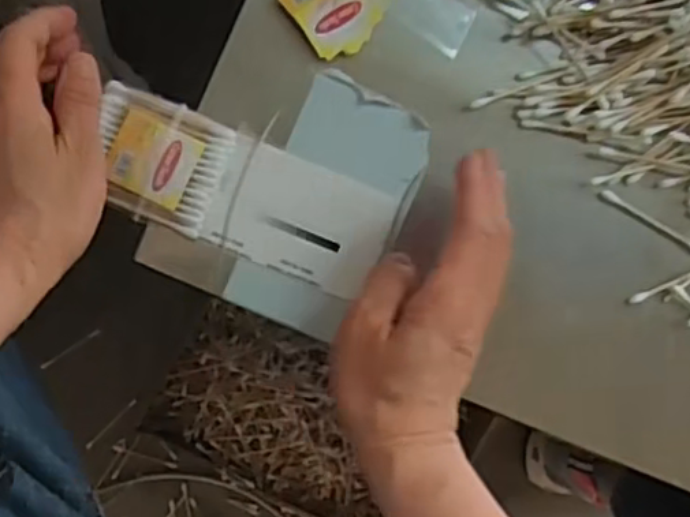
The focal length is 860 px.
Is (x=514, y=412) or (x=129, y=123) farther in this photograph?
(x=514, y=412)

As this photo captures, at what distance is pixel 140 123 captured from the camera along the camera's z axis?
44.4 centimetres

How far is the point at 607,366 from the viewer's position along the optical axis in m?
0.499

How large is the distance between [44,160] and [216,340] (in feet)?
1.643

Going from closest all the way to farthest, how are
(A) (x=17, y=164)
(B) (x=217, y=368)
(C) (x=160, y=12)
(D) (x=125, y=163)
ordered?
(A) (x=17, y=164)
(D) (x=125, y=163)
(B) (x=217, y=368)
(C) (x=160, y=12)

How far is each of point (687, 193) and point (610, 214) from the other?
4.8cm

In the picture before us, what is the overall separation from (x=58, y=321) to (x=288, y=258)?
1.611ft

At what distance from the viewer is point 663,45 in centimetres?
48.4

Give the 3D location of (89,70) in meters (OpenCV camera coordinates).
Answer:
(-0.123, -0.091, 0.407)

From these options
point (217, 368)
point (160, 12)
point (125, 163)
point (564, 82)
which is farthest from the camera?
point (160, 12)

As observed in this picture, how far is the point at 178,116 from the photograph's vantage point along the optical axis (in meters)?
0.450

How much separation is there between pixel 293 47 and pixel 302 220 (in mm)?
95

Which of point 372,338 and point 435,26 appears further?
point 435,26

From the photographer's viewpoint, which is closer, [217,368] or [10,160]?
[10,160]

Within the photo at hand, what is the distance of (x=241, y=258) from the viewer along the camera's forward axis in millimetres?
459

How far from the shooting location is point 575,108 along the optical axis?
0.479 meters

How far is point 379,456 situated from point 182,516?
0.567 m

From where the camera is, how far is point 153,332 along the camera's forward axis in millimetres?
907

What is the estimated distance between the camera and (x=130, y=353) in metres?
0.897

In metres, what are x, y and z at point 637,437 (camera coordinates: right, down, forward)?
(0.165, 0.102, 0.495)

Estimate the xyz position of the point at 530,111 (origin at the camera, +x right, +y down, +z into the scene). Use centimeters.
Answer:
(10.2, -8.1, 48.3)

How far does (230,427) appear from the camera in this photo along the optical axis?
840 mm
